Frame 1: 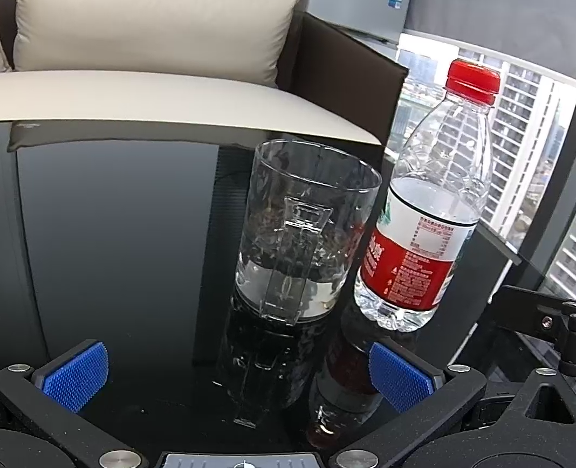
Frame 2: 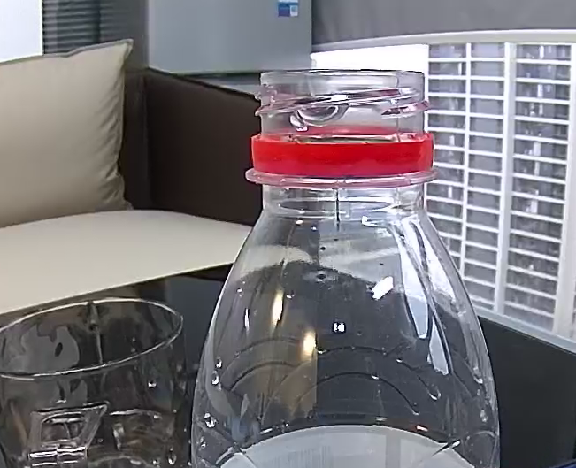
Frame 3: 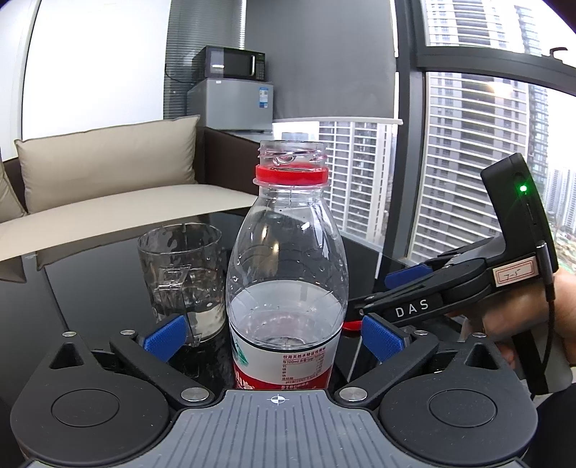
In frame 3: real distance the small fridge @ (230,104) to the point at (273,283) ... 1778 millimeters
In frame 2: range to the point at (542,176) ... 1426 millimeters
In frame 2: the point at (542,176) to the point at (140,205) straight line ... 976 millimeters
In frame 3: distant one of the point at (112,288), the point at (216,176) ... the point at (216,176)
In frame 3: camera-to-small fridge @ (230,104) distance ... 1562 millimeters
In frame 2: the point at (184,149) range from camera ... 1468 millimeters
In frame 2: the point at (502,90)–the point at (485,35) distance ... 138 millimeters
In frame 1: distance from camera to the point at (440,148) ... 235 millimeters
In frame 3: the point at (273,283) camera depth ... 125 millimeters
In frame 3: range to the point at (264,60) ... 1635 millimeters
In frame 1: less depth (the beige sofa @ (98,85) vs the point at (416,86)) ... the beige sofa @ (98,85)
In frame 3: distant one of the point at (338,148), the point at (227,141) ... the point at (338,148)
